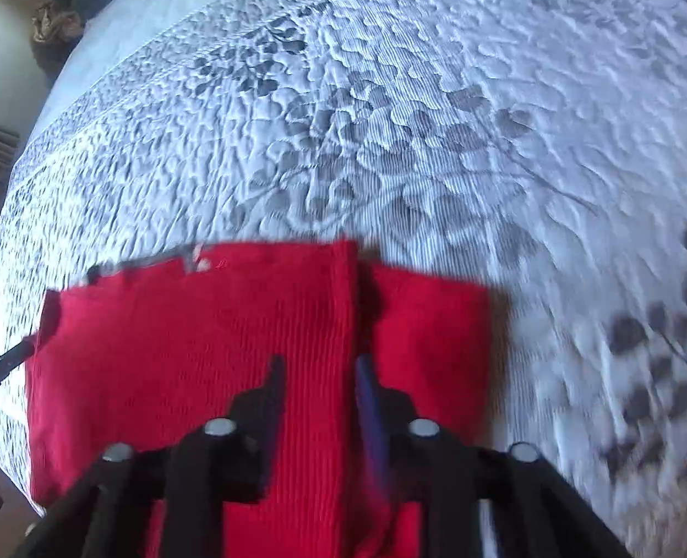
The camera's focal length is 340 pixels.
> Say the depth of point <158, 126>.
That's 0.297 metres.
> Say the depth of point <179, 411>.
That's 0.176 metres.
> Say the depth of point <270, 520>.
That's 0.135 metres.
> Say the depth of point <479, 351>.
That's 0.138 metres.
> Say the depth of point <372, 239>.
That's 0.186 metres.
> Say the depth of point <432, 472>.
That's 0.068 metres.
